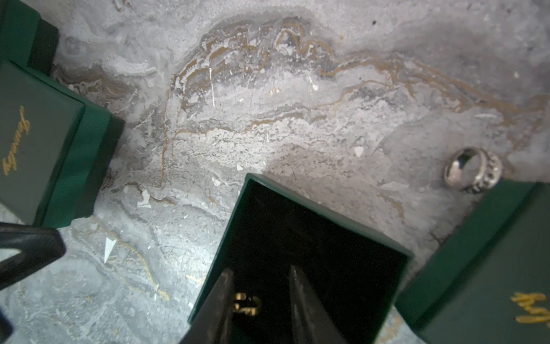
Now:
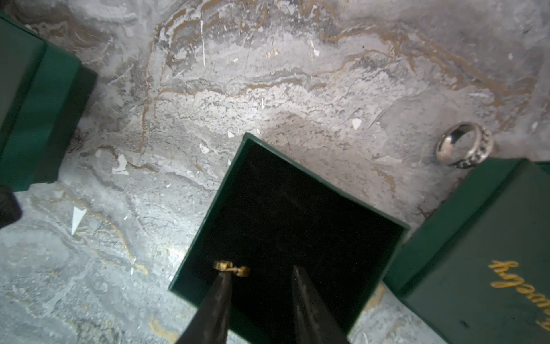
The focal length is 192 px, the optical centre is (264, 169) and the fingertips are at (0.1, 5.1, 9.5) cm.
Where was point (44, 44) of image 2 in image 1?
[83, 106]
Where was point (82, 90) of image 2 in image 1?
[113, 136]
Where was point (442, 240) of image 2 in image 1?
[456, 270]
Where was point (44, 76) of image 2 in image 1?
[83, 131]
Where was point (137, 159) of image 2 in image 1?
[158, 193]
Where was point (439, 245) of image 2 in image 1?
[453, 275]
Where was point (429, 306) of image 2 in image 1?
[445, 341]
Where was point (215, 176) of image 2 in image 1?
[227, 206]
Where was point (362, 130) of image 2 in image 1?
[365, 157]
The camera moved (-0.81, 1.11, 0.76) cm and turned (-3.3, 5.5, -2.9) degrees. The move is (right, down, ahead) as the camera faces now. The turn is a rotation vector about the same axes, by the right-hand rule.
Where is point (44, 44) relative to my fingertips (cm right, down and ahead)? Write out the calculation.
In image 1: (83, 106)
Lens distortion: small, but non-square pixels can throw off triangulation
Estimated depth ≈ 10.1 cm
Right of the camera ≈ -11.6 cm
Down from the camera ≈ -6.2 cm
Offset = (right, down, depth) − fingertips = (-11.6, -6.2, 10.1) − (0.1, 5.1, 9.5) = (-11.7, -11.3, 0.6) cm
Between the fingers? no
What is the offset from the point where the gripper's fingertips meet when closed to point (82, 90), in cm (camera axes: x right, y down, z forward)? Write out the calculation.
In image 1: (113, 136)
Lens distortion: small, but non-square pixels can throw off triangulation
Estimated depth ≈ 12.9 cm
Right of the camera ≈ -12.2 cm
Down from the camera ≈ -5.0 cm
Offset = (right, down, depth) − fingertips = (-12.2, -5.0, 12.9) − (0.1, 5.1, 9.5) = (-12.3, -10.1, 3.4) cm
Between the fingers? no
